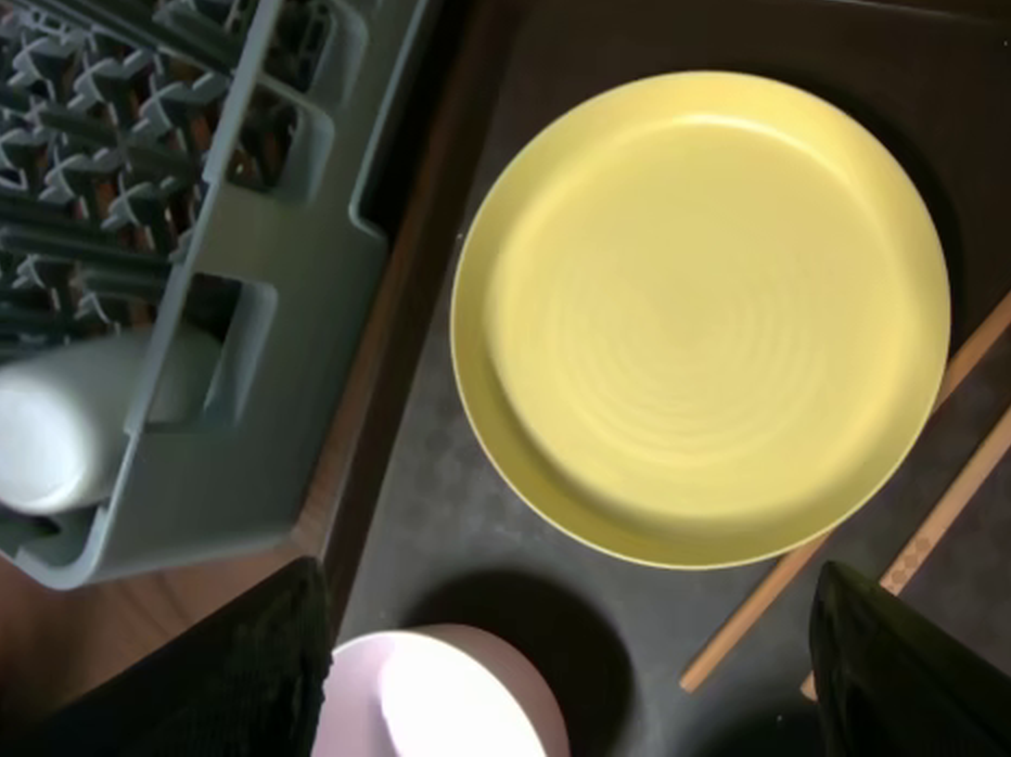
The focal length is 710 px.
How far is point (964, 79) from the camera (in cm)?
25.0
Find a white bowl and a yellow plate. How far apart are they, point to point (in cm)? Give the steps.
White bowl: at (434, 690), depth ≈ 29.6 cm
Yellow plate: at (701, 291), depth ≈ 27.7 cm
Difference across the image ≈ 19.9 cm
Depth difference = 29.6 − 27.7 = 1.9 cm
Total distance = √(difference across the image² + depth difference²) = √(19.9² + 1.9²) = 20.0 cm
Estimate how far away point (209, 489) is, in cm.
28.6
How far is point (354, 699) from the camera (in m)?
0.299
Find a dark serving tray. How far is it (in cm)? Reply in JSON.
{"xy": [1009, 107], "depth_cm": 24.5}
